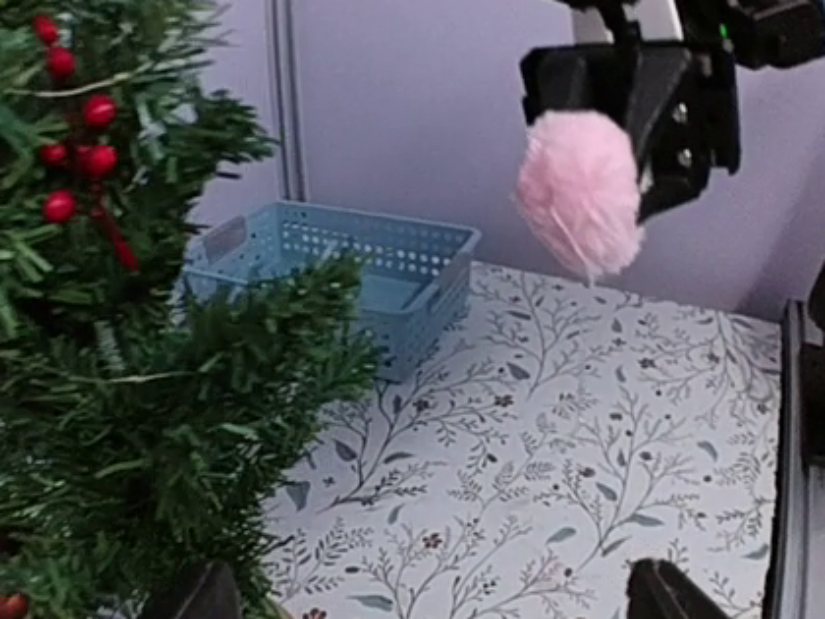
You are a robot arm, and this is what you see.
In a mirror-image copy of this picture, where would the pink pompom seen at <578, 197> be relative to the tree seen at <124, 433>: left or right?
left
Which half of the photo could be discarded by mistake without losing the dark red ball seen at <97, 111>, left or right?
right
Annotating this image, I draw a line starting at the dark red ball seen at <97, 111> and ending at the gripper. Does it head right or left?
right
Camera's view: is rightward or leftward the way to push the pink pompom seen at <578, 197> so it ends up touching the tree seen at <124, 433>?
leftward
